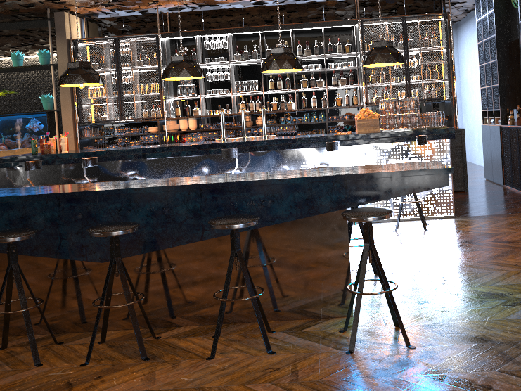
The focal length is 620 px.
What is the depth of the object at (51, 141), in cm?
854.1
